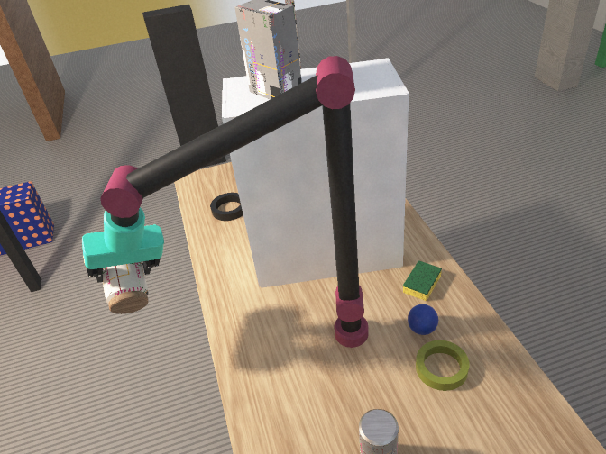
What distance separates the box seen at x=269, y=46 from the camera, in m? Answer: It's about 0.97 meters away.
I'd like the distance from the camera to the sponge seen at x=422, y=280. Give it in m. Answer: The depth is 1.24 meters.
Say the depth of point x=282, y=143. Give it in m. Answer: 1.06 meters.
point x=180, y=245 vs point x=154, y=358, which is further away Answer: Point x=180, y=245 sits farther back.
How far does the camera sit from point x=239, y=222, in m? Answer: Point x=239, y=222 sits about 1.52 meters away.
